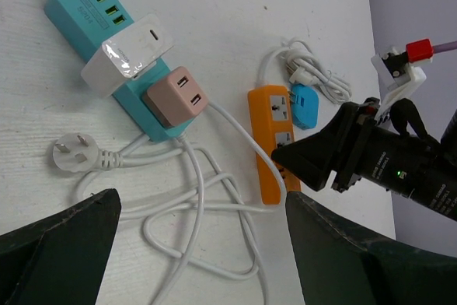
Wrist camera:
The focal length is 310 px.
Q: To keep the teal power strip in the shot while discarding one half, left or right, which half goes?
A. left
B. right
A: B.
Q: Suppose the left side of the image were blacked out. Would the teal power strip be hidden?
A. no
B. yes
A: B.
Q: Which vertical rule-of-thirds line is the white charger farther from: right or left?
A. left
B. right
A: B.
